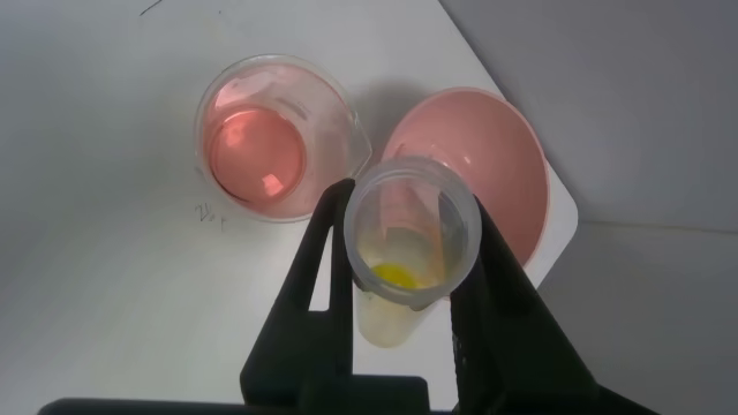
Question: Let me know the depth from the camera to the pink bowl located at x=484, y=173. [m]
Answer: 0.318 metres or so.

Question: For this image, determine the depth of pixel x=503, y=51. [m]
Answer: Estimated at 0.325 metres.

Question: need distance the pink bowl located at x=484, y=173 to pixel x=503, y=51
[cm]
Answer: Just about 11.0 centimetres.

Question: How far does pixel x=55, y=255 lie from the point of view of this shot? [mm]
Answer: 228 millimetres from the camera.

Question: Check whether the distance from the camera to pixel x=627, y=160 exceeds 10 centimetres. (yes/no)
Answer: Yes.

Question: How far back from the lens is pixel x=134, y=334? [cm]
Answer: It's about 24.7 centimetres away.

